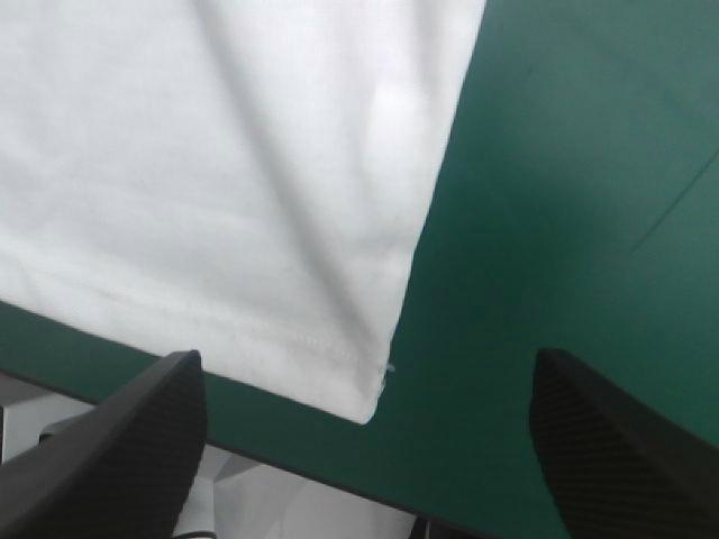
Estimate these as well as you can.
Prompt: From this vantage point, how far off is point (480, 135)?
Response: Point (480, 135) sits 15.5 centimetres from the camera.

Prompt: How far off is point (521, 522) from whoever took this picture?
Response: In camera coordinates, point (521, 522) has a depth of 19.5 centimetres.

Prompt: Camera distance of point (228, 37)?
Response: The distance from the camera to point (228, 37) is 15.7 centimetres.

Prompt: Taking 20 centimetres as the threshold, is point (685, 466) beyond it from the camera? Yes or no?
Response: no

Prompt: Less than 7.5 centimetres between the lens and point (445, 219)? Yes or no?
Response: no

